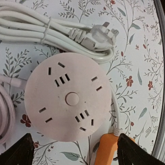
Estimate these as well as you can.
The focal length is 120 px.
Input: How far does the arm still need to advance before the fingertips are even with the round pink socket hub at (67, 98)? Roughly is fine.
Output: 4 cm
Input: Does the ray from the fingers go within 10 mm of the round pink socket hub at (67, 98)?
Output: no
